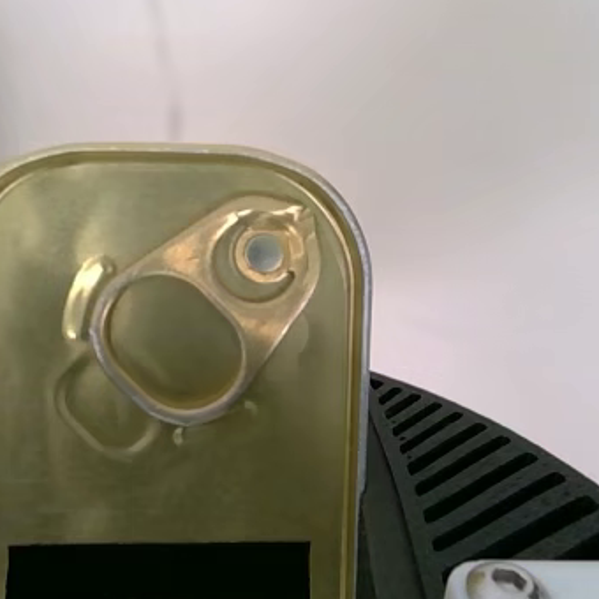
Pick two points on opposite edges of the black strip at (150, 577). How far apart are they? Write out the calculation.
Actual size ≈ 4.1 cm
Edge pixels: (7, 579), (308, 575)
Apparent size = √((308 − 7)² + (579 − 575)²) = 301 px
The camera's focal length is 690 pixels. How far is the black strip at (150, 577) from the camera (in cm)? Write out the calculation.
Distance = focal length × actual size / apparent size = 690 × 4.1 / 301 = 9.4 cm
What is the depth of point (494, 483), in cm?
9.0
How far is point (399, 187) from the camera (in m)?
0.30
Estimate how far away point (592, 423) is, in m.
0.30
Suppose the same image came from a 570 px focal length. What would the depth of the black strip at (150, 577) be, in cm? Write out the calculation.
Distance = focal length × actual size / apparent size = 570 × 4.1 / 301 = 7.8 cm
